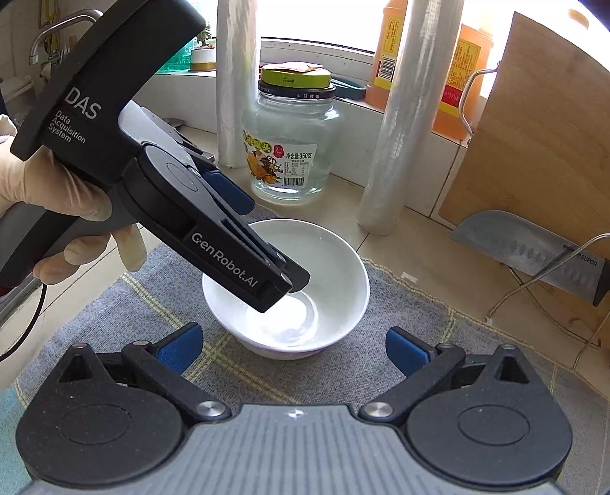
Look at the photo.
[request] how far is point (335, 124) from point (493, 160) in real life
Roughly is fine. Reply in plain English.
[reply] Somewhere around 16 centimetres.
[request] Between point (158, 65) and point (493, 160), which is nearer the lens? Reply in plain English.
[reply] Going with point (158, 65).
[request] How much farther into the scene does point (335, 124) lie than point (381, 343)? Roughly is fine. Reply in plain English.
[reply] I'd say 6 centimetres.
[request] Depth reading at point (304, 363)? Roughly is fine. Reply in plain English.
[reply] Somewhere near 19 centimetres.
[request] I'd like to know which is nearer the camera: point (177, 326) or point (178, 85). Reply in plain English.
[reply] point (177, 326)
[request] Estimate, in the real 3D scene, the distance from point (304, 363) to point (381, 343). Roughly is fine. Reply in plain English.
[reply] I'd say 6 centimetres.
